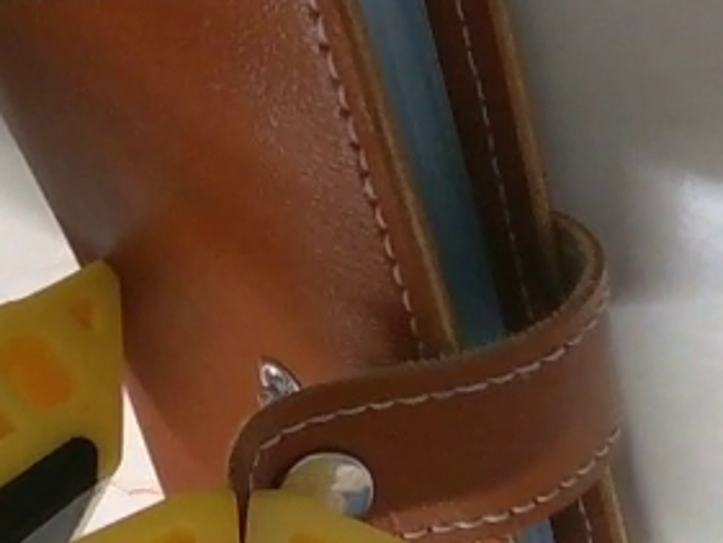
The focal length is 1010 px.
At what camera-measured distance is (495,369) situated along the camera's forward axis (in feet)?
0.316

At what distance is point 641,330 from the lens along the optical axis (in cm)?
12.5

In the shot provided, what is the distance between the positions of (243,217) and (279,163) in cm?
1.1

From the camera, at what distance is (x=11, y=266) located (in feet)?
0.575

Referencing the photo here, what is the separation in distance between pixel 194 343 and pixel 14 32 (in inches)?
1.81

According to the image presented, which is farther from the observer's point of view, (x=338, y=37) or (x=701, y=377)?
(x=701, y=377)

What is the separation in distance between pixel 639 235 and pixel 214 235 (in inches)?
1.88

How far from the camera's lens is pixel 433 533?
10.2 centimetres

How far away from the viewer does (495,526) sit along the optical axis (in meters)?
0.104

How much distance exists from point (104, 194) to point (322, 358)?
1.46 inches

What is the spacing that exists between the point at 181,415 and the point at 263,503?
0.061 metres

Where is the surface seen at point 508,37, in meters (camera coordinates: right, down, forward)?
(0.015, -0.024, 0.104)

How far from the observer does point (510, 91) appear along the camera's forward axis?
10.6cm

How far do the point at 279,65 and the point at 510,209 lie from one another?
32 mm

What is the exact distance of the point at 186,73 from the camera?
4.01 inches

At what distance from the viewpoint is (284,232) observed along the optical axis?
107 mm

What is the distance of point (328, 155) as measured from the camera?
9.6 cm

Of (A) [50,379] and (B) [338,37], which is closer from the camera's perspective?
(B) [338,37]

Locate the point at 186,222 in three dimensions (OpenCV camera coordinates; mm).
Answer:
(-21, -6, 118)

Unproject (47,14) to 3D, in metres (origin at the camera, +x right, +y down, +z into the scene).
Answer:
(-0.036, -0.030, 0.112)

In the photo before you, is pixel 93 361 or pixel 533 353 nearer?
pixel 533 353
